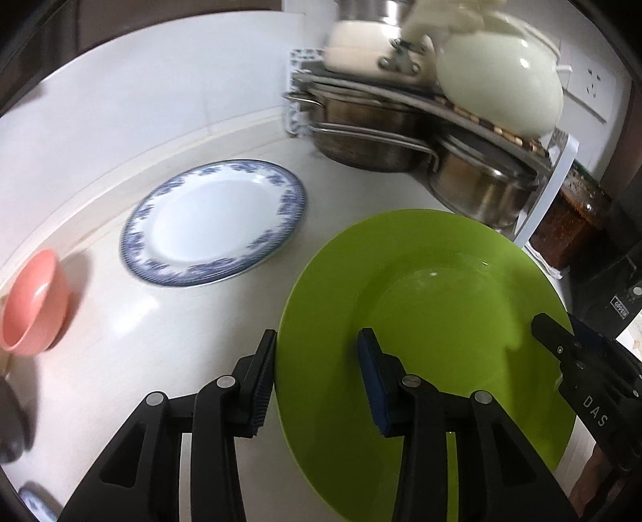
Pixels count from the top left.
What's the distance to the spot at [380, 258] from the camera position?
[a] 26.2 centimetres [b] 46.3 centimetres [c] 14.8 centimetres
[c] 14.8 centimetres
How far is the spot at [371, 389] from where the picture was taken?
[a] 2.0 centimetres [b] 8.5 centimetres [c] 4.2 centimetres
[b] 8.5 centimetres
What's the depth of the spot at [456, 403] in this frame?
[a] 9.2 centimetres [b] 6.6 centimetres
[b] 6.6 centimetres
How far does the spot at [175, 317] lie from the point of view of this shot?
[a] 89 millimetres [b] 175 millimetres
[b] 175 millimetres
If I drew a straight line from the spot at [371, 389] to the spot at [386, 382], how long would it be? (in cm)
1.1 centimetres.
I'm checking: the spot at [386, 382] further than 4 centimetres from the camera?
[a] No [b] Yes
[b] Yes
